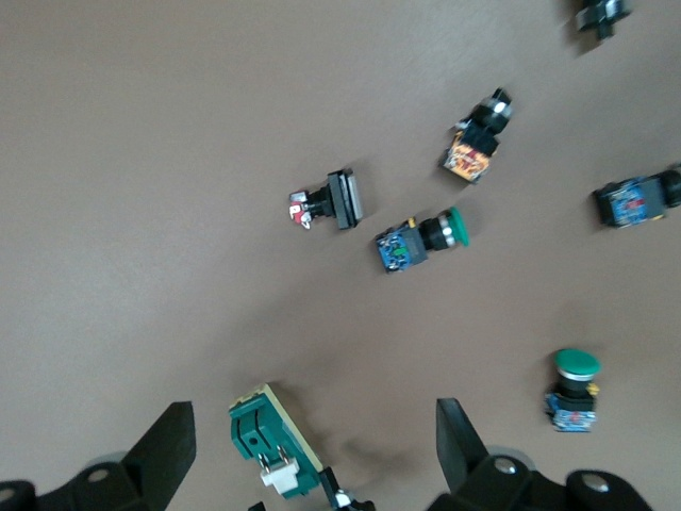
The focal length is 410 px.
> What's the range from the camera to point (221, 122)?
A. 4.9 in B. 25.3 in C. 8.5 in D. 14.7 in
D.
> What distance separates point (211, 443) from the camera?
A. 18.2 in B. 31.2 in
A.
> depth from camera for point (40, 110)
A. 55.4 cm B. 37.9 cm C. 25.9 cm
B.
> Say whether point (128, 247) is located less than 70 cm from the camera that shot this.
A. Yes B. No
A.
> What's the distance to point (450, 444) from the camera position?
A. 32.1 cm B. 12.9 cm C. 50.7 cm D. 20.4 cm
B.
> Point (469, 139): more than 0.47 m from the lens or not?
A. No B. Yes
A.
